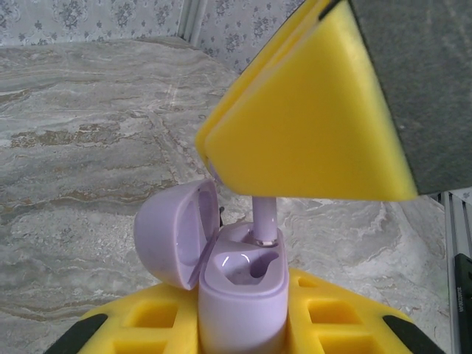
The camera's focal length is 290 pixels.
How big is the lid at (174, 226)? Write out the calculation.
Actual size: about 2.6 cm
Endpoints: (155, 276), (193, 181)
Size in pixels = sqrt((193 - 155)^2 + (276 - 181)^2) = 102 px
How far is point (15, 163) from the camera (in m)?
0.290
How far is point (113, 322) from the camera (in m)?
0.058
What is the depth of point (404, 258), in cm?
40.1
